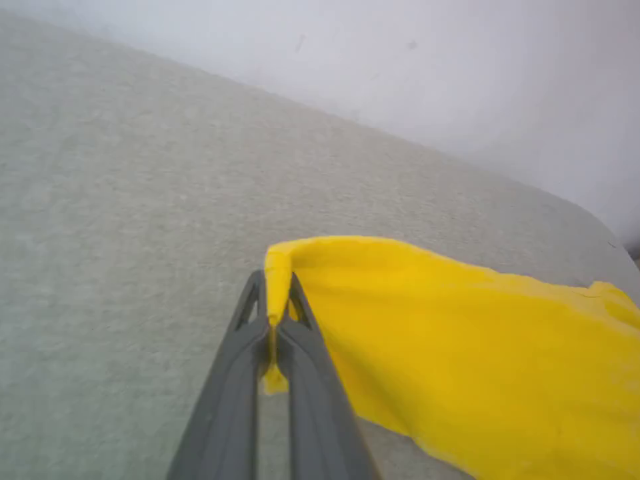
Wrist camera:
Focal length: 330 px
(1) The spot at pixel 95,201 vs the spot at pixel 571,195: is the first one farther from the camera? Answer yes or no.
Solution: no
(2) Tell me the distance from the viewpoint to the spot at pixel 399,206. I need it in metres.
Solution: 0.260 m or so.
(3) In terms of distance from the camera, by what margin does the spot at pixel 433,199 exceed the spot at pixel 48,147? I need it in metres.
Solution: That's about 0.146 m.
